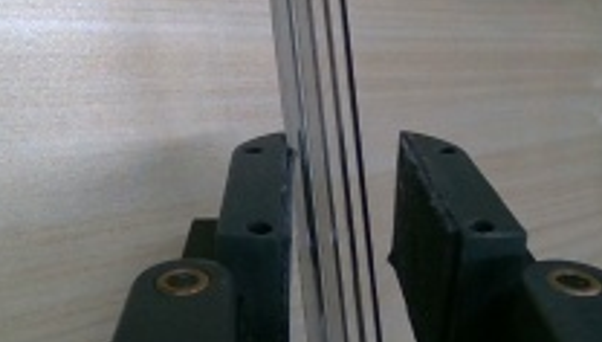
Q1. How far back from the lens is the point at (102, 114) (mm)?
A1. About 111 mm

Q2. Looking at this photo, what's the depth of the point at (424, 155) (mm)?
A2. About 97 mm

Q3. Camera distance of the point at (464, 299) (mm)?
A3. About 76 mm

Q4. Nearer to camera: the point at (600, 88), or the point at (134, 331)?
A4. The point at (134, 331)

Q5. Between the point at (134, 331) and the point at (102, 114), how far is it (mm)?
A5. About 56 mm

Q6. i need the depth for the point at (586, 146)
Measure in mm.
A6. About 191 mm

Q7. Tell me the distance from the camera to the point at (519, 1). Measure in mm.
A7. About 189 mm

